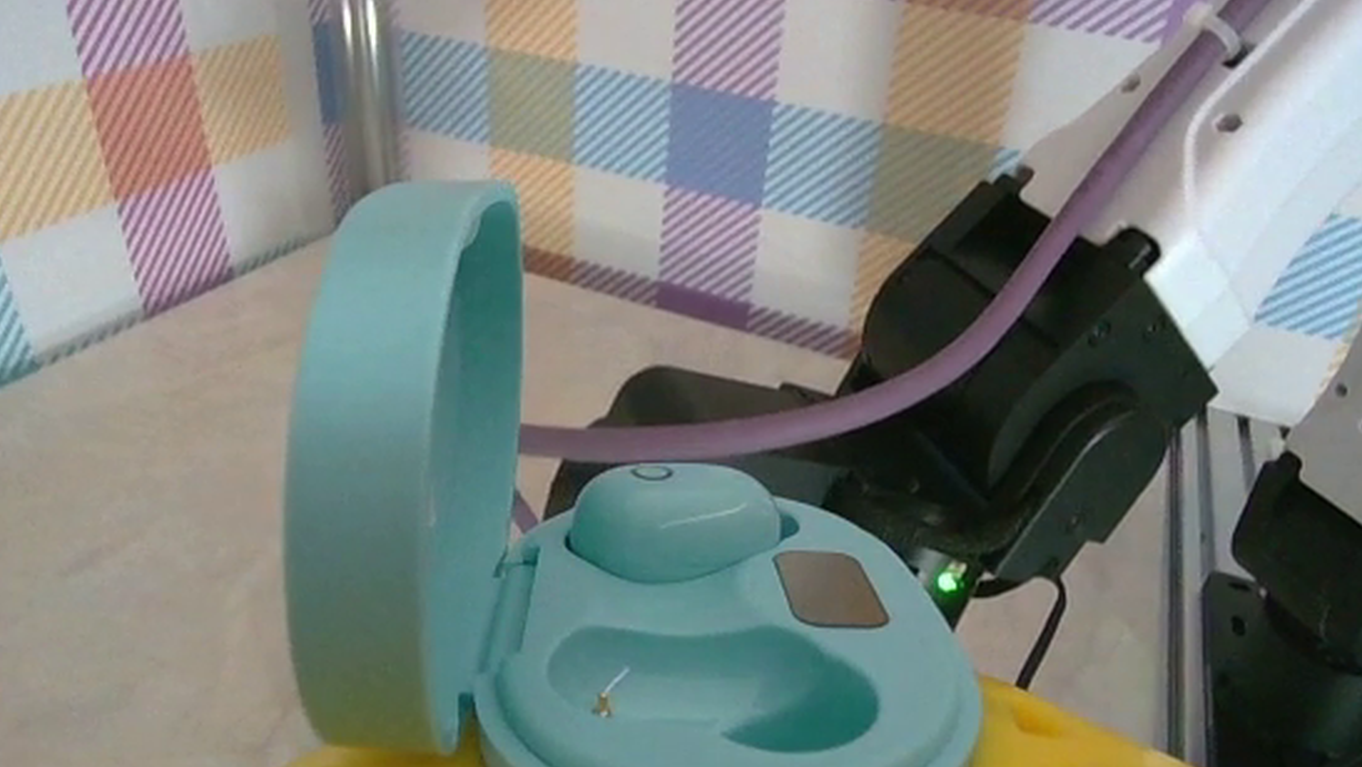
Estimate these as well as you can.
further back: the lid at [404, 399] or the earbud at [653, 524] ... the earbud
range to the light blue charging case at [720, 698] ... 0.077 m
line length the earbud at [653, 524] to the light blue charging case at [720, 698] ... 0.018 m
